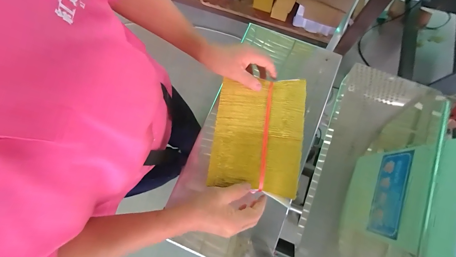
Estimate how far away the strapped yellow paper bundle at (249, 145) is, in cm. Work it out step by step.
Endpoints: (260, 79), (260, 192)
Real span ≈ 20.7 cm
Span in pixels = 192 − 79 = 113 px
Focal length ≈ 220 px
Distance from the camera = focal length × real span / span in pixels = 220 × 20.7 / 113 = 40.3 cm
